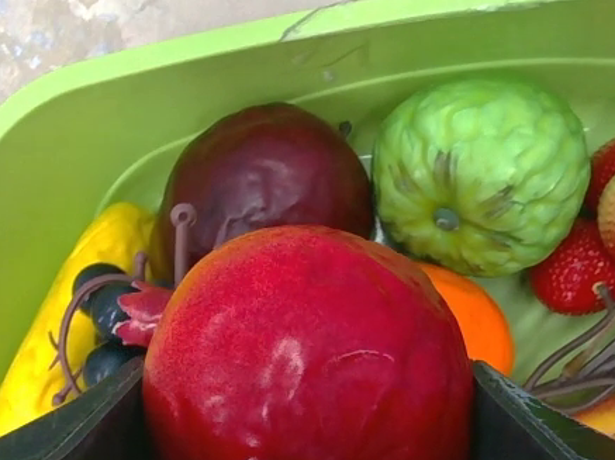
In image coordinates where x increases rightward, what sign, negative or positive, does the horizontal displacement from the red apple at pixel (307, 391) to the green bumpy fruit at pixel (480, 173) have? positive
If someone behind the camera can't find the dark plum at pixel (265, 173), should I say check to the right or left of the green bumpy fruit at pixel (480, 173)? left
If this image loads line by line from the bottom up, which of the red apple at pixel (307, 391) or the green bumpy fruit at pixel (480, 173) appears on screen first? the red apple
